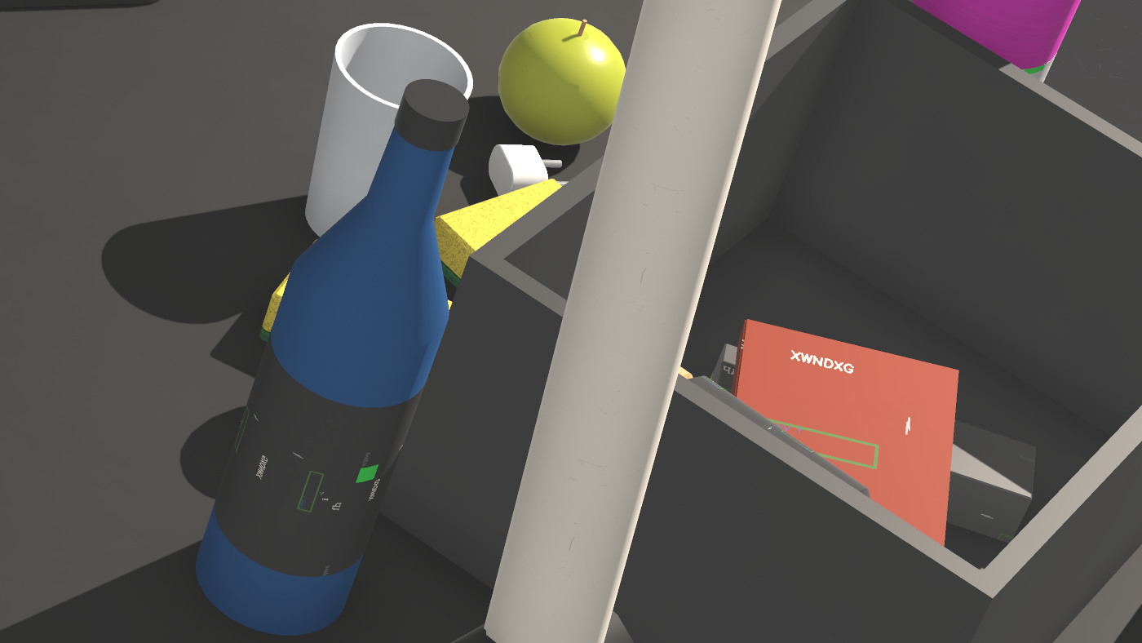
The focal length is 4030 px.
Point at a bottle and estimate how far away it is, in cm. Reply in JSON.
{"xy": [336, 389], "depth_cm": 184.3}
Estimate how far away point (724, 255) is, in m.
2.276
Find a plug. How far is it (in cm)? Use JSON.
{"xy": [518, 167], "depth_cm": 224.8}
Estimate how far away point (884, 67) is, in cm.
223.0
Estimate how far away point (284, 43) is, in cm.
231.2
